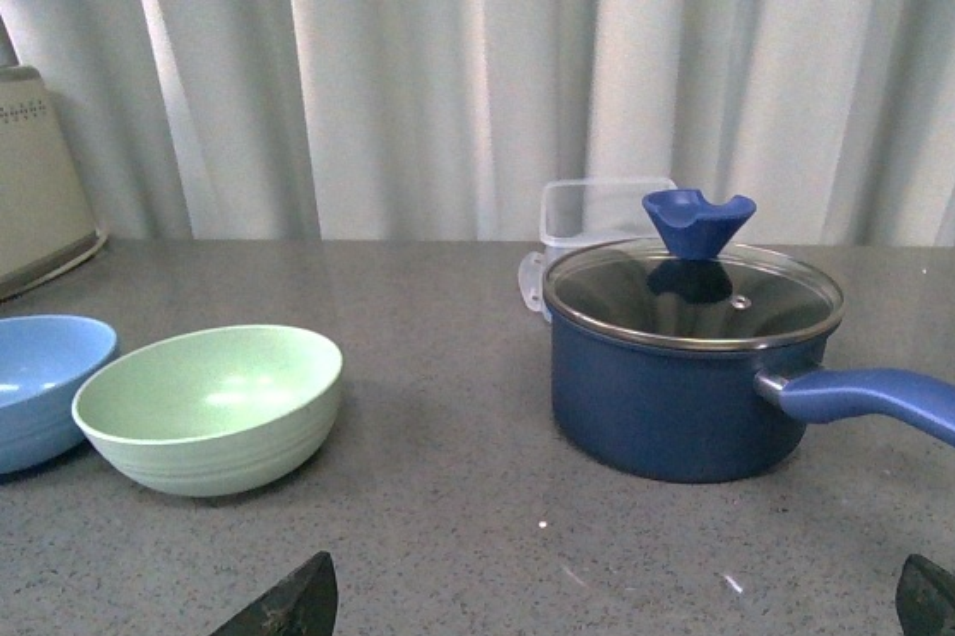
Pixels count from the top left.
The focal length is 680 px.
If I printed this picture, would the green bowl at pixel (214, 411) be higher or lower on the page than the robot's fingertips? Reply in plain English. The green bowl at pixel (214, 411) is higher in the picture.
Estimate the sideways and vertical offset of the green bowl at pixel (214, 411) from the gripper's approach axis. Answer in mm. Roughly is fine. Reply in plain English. The in-plane displacement from the gripper axis to the green bowl at pixel (214, 411) amounts to 217 mm to the left and 138 mm down.
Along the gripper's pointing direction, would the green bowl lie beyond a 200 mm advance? Yes.
